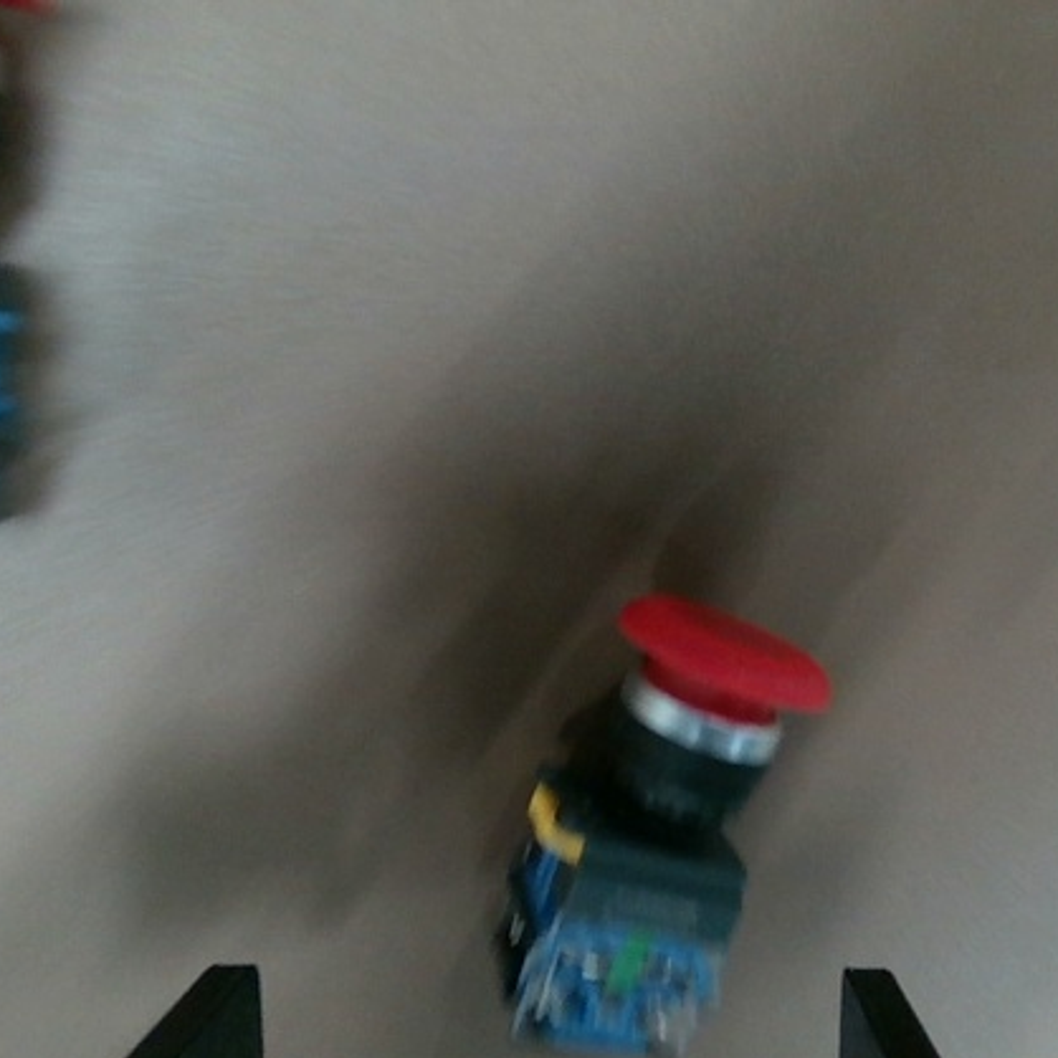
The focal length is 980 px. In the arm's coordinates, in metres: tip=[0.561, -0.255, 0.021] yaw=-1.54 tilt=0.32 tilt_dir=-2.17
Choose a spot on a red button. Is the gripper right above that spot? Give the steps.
Red button: pixel (712, 659)
Where the gripper would land: (546, 966)
Error right in the picture ≈ 0.031 m
Error up in the picture ≈ 0.053 m
Picture right, in the arm's axes = (cos(yaw), sin(yaw)) = (cos(-1.54), sin(-1.54)) = (0.031, -1.000)
Picture up, in the arm's axes = (-sin(yaw), cos(yaw)) = (1.000, 0.031)
Move = error right × picture right + error up × picture up = 0.031 × (0.031, -1.000) + 0.053 × (1.000, 0.031) = (0.054, -0.029) m
Goal = tip + move = (0.561, -0.255) + (0.054, -0.029) = (0.615, -0.284) m
Distance to move = √(0.054² + (-0.029)²) = 0.061 m
Lined up (within 0.02 m)? 0.061 ≥ 0.02, so no
